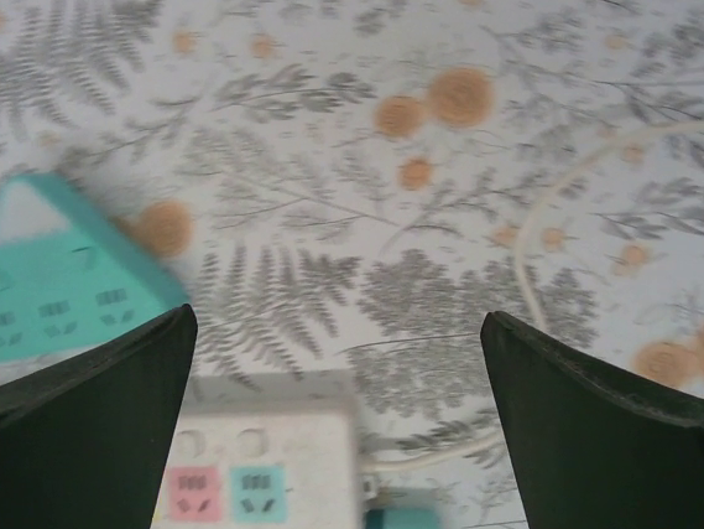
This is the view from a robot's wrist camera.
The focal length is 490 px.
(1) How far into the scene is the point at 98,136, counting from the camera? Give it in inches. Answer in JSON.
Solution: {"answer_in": 13.5}
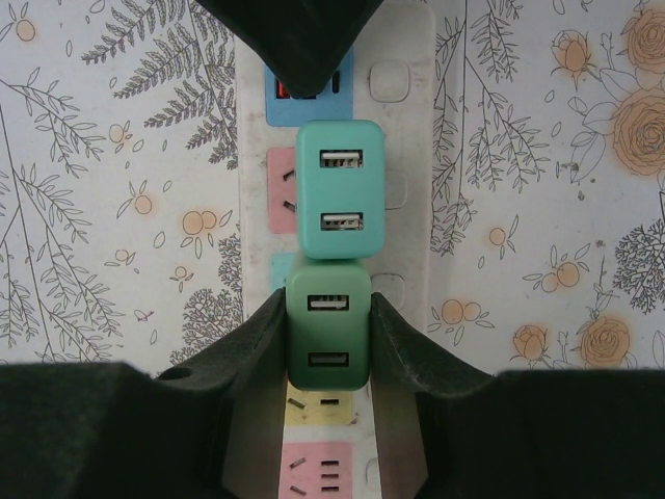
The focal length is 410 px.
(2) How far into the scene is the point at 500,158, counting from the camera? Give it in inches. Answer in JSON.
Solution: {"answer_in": 7.7}
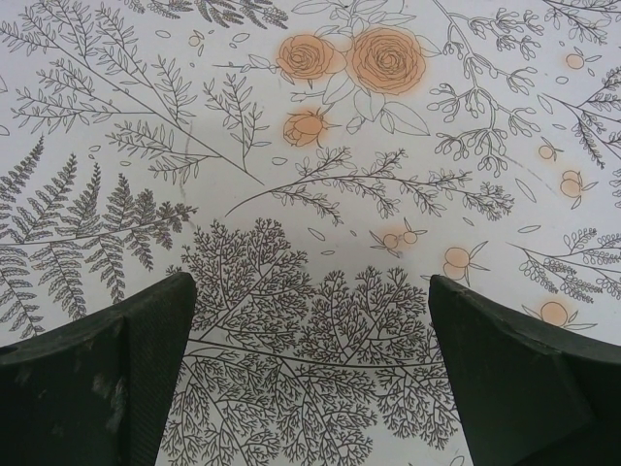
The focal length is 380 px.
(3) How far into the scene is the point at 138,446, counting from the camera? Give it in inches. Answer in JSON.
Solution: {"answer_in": 4.0}
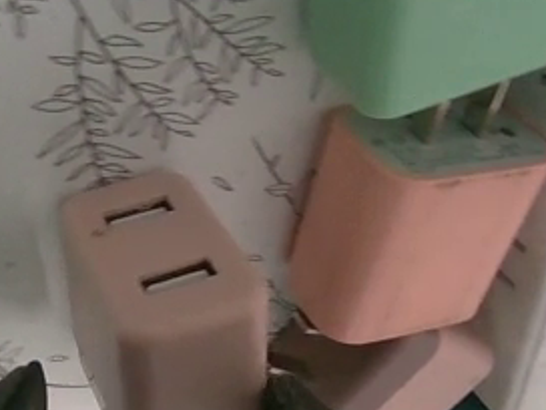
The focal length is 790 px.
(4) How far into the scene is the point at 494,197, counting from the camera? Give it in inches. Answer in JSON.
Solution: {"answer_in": 6.2}
